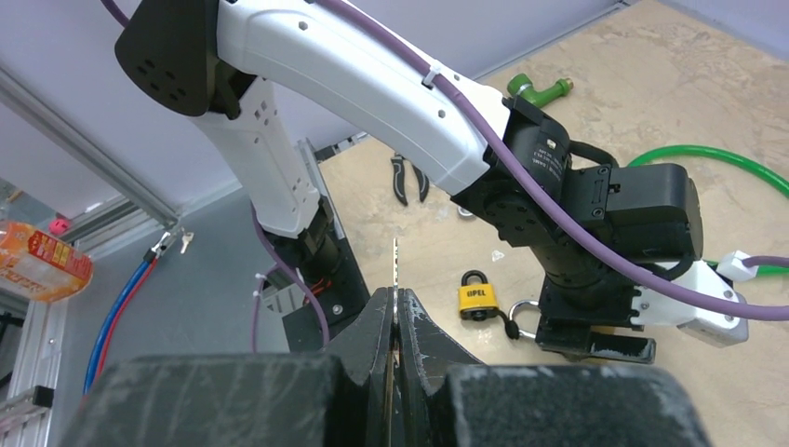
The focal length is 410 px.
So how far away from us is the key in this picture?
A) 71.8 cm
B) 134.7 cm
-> A
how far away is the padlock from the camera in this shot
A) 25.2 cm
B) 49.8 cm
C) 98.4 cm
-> B
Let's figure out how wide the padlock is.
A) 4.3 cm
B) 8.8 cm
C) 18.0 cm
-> A
